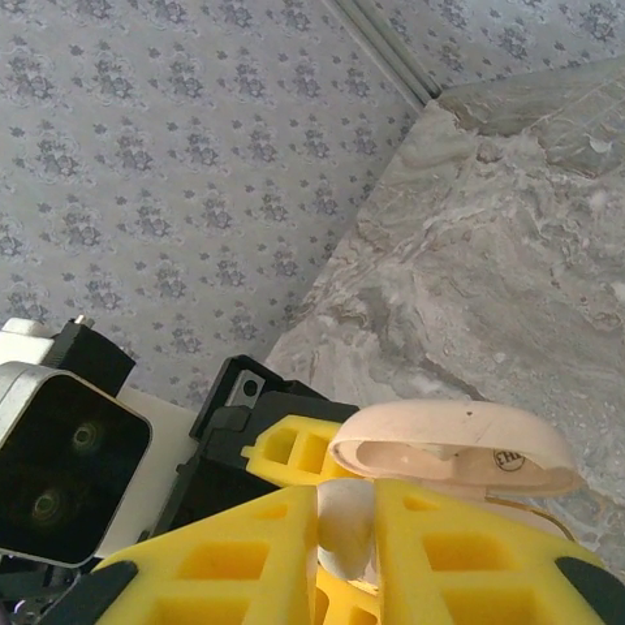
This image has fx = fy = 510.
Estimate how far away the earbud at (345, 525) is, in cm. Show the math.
Real size ≈ 1.7 cm
Edge pixels: (345, 478), (345, 580)
Size in pixels = 580 − 478 = 102 px
Depth = focal length × real size ÷ size in pixels = 510 × 1.7 ÷ 102 = 8.5 cm
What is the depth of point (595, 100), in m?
0.53
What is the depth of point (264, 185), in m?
0.72
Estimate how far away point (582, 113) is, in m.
0.53
